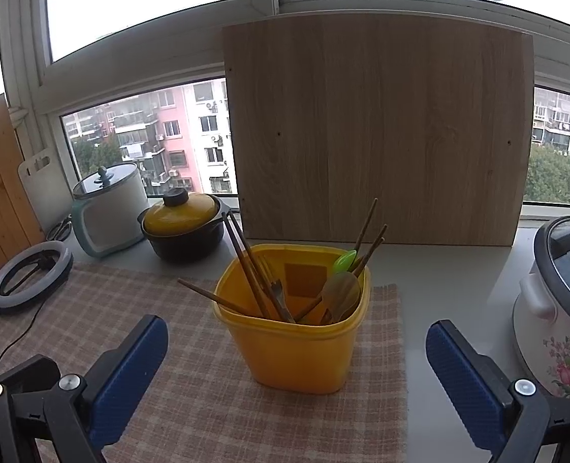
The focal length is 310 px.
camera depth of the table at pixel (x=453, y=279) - 468 mm
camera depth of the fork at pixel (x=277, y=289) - 362 mm
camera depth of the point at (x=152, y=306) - 484 mm
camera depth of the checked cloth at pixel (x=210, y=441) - 288 mm
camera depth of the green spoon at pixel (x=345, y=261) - 309 mm
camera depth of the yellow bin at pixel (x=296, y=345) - 265 mm
